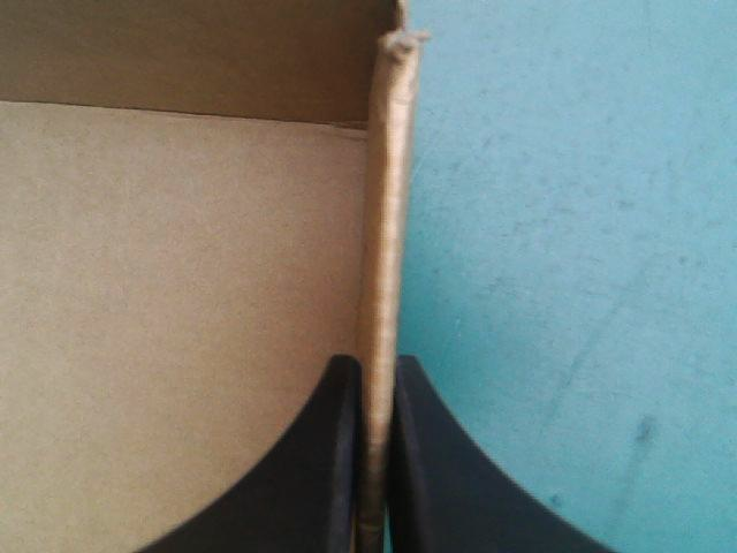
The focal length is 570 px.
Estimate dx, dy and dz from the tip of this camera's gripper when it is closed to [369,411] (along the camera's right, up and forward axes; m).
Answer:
(-0.001, 0.005, -0.026)

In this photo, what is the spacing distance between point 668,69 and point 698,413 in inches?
4.22

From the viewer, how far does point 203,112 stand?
0.553 feet

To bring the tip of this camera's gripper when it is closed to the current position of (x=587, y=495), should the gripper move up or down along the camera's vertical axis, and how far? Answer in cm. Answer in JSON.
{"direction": "down", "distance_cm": 4.7}

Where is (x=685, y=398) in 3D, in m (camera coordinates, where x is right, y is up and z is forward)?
(0.100, -0.047, 0.181)

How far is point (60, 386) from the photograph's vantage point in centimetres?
18.8

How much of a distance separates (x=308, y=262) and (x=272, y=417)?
0.053m

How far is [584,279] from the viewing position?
0.592ft

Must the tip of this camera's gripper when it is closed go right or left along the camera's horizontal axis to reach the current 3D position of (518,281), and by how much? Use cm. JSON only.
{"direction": "right", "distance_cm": 4.7}

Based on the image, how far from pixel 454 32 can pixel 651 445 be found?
14.4cm

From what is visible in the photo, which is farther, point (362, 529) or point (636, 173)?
point (636, 173)

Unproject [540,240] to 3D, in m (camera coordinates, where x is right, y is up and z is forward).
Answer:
(0.055, 0.003, 0.180)

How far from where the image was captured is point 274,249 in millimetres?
176

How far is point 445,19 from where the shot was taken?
0.178 metres

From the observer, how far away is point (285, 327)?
0.179m

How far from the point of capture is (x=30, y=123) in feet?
0.573

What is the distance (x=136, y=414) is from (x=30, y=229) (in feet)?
0.222

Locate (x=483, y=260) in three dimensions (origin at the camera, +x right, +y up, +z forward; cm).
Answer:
(3.7, -0.4, 18.2)

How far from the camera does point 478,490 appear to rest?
0.073 m

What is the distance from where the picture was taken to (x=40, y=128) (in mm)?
175

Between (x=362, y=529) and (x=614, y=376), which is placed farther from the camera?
(x=614, y=376)

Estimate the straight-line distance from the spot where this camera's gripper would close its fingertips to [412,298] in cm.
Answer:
6.5

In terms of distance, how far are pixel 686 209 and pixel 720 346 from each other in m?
0.044

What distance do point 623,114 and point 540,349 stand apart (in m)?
0.077

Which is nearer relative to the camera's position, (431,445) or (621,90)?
(431,445)
